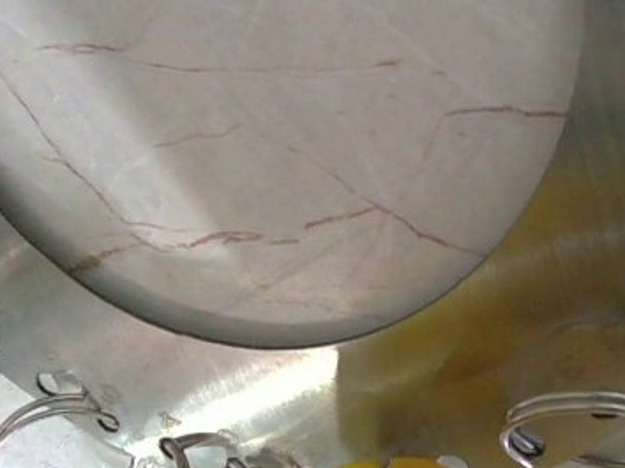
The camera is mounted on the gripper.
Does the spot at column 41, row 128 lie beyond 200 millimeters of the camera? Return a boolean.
False
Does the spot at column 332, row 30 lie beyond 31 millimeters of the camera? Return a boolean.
True
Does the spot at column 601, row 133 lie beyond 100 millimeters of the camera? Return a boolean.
False
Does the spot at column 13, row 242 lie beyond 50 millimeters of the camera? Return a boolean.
True
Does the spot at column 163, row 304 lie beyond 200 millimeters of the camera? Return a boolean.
False
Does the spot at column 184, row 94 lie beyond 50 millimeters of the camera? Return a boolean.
True
